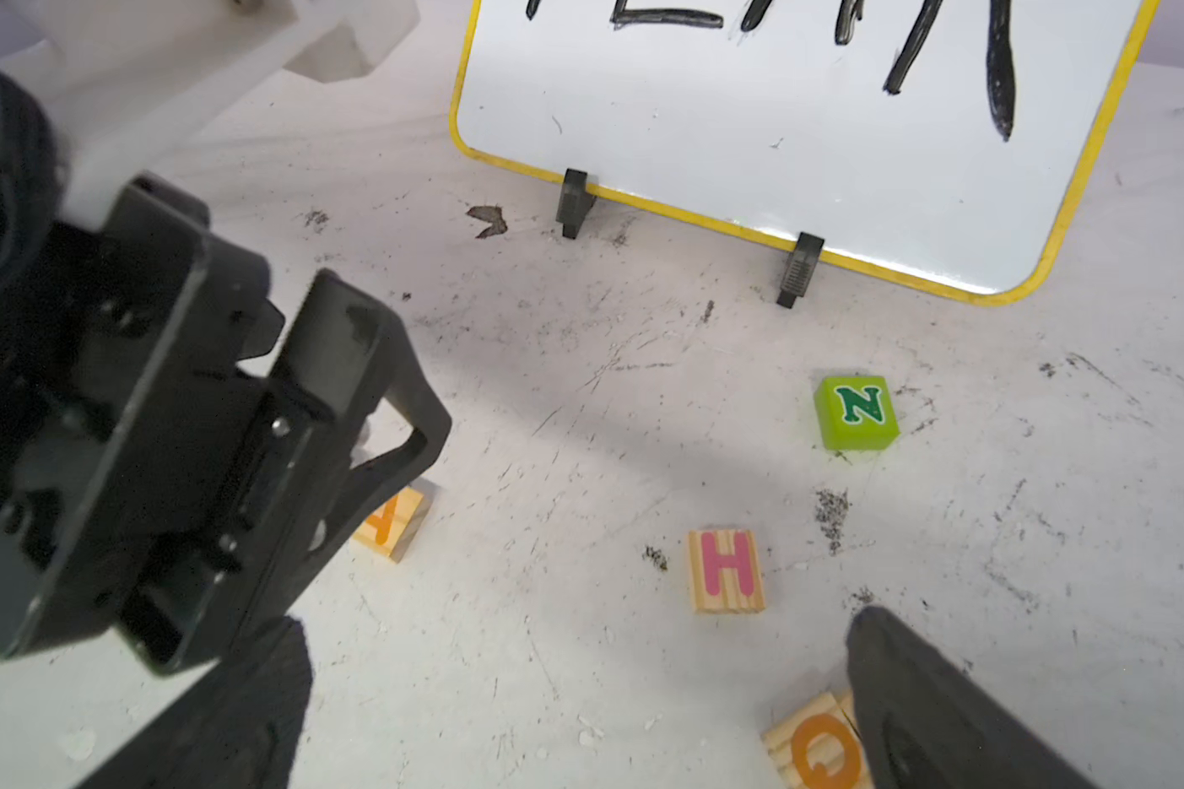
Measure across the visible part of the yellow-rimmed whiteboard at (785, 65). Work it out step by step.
True size ≈ 35.6 cm
Edge pixels: (461, 65), (1132, 65)
Apparent size = 1132 - 461 = 671 px
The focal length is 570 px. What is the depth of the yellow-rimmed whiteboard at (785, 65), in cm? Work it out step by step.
Distance from the camera = focal length × true size / apparent size = 570 × 35.6 / 671 = 30.2 cm
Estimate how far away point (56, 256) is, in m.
0.094
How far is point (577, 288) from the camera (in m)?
0.346
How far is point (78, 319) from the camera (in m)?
0.095
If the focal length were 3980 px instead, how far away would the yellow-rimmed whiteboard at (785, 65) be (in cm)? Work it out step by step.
Distance from the camera = focal length × true size / apparent size = 3980 × 35.6 / 671 = 211.2 cm
